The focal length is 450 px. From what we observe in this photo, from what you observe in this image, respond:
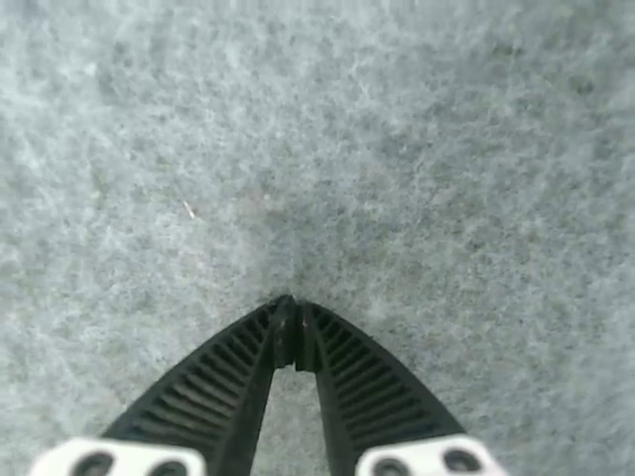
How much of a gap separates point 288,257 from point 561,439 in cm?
9.7

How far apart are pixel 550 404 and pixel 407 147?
8.5 cm

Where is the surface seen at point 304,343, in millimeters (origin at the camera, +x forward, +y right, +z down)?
(112, -6, 26)

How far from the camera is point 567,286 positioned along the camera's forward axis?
11.9 centimetres

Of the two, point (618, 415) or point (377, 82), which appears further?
point (618, 415)

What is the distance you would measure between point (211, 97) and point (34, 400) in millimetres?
99

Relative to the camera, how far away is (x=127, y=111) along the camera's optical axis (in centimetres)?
10.6

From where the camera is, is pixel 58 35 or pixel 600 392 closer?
pixel 58 35

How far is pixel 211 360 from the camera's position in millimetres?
98

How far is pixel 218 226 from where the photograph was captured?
0.374ft

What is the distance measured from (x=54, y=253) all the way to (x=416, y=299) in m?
0.10

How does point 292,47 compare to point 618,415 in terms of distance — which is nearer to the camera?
point 292,47

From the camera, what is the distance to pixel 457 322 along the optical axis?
122 millimetres

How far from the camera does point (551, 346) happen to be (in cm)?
12.4

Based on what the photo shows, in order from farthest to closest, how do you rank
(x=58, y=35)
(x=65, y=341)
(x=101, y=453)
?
(x=65, y=341) → (x=58, y=35) → (x=101, y=453)

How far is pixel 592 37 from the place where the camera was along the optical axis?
103 mm

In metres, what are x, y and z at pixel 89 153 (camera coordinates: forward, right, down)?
(0.109, -0.058, -0.021)

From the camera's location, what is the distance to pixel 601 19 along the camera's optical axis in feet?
0.33

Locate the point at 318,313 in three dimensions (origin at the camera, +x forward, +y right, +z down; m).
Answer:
(0.116, -0.002, 0.020)

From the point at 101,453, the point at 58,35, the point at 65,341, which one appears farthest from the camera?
the point at 65,341

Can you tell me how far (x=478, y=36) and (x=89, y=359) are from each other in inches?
5.09

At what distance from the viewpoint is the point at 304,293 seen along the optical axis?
119 millimetres
